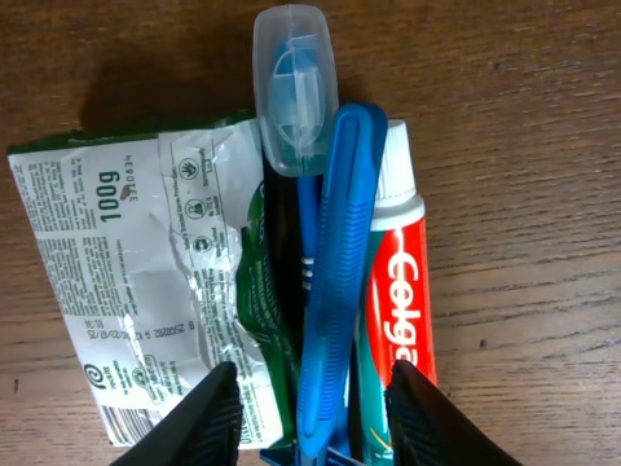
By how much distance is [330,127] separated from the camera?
9.4cm

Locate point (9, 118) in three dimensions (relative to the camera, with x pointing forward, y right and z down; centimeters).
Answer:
(12.0, -8.6, -3.3)

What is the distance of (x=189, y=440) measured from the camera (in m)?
0.061

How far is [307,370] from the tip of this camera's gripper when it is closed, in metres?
0.011

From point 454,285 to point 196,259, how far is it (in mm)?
76

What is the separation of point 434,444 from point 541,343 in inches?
3.39

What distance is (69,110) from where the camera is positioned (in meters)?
0.118

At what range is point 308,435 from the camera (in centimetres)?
11.1

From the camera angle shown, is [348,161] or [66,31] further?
[66,31]

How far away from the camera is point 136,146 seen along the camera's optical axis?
0.091m

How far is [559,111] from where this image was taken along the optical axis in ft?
0.354

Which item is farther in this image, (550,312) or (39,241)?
(550,312)

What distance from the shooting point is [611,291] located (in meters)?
0.122

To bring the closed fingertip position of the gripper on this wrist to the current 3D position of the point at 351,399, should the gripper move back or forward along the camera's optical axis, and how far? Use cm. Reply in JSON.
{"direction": "forward", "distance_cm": 2.3}

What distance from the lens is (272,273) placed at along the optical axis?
0.389ft

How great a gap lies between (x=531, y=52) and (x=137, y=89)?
0.339 feet

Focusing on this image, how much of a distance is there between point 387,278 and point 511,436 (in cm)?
8.6

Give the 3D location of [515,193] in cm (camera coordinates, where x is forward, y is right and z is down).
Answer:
(11.5, 5.7, -1.1)

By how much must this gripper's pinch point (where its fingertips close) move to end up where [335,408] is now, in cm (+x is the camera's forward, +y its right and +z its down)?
(1.4, 0.6, 1.2)

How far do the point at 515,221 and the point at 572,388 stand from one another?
62 mm

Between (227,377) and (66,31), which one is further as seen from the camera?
(66,31)

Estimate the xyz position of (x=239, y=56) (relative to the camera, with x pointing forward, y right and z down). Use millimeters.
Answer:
(110, -18, -46)

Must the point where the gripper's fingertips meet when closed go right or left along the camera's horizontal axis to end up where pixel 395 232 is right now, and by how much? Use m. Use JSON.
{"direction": "right", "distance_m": 0.019}

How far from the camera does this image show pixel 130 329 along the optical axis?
0.100 m

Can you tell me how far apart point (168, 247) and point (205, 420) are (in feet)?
0.133
